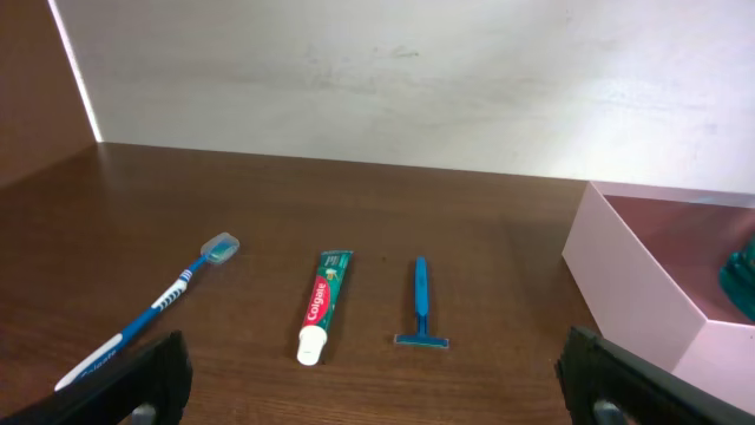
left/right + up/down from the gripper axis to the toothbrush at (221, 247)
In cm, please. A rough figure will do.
To center the toothbrush at (221, 247) on the tool axis, the gripper moves 16 centimeters to the left and 13 centimeters down.
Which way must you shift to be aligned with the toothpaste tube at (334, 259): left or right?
Hmm, left.
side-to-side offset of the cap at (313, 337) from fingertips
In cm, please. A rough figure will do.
About 5 centimeters to the left.
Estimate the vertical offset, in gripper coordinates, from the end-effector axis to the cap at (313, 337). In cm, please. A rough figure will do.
The gripper's vertical error to the cap at (313, 337), expressed in its own frame, is 14 centimeters down.
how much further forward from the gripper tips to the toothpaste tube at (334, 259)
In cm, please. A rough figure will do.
Still 25 centimeters.
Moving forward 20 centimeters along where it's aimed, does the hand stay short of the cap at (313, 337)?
no
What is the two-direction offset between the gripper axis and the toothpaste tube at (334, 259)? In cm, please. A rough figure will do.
You'd move 4 centimeters to the left and 14 centimeters down.
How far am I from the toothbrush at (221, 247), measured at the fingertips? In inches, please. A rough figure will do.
The toothbrush at (221, 247) is 13 inches away.
